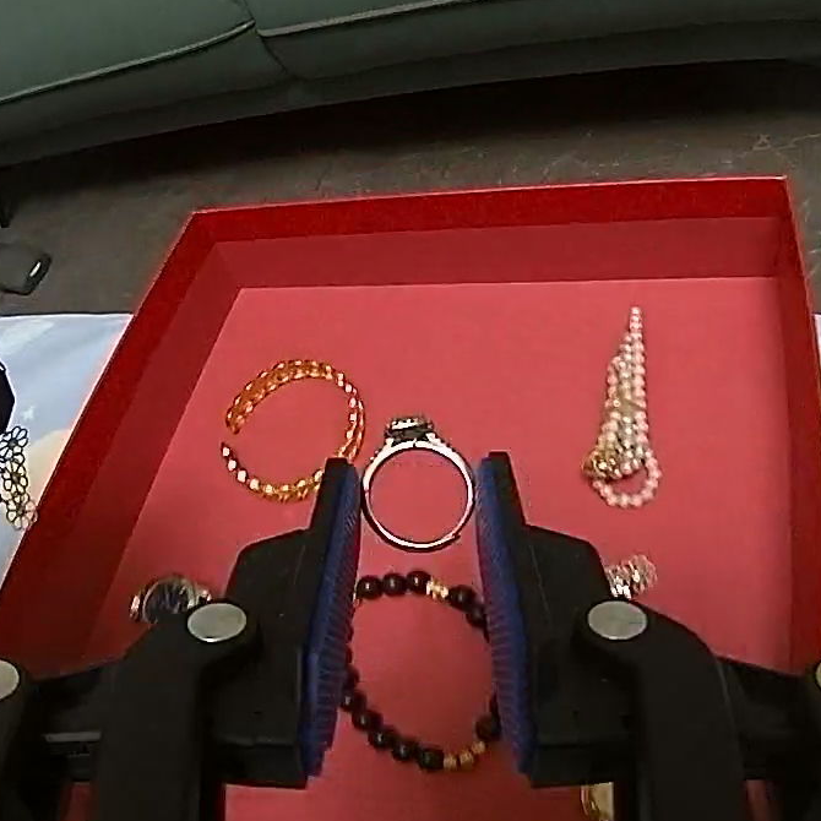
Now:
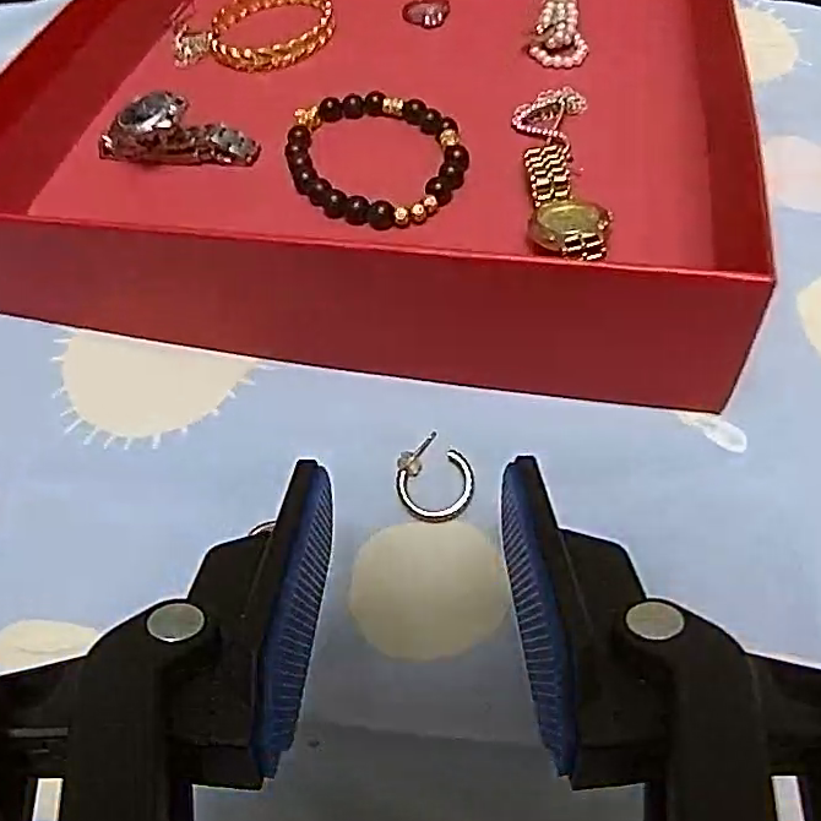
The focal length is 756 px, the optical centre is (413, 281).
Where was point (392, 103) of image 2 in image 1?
[436, 589]
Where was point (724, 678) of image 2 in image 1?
on the gripper
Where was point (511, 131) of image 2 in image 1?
hidden
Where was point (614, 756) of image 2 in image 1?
on the gripper
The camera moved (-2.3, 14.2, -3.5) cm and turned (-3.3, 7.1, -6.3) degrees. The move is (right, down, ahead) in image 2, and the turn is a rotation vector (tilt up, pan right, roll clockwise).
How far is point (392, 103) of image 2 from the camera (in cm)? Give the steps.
In image 1: (436, 589)
Lens distortion: too large to triangulate
Estimated depth ≈ 25.7 cm
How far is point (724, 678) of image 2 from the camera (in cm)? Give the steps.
In image 1: it moves with the camera, so can't triangulate
Estimated depth ≈ 6.6 cm
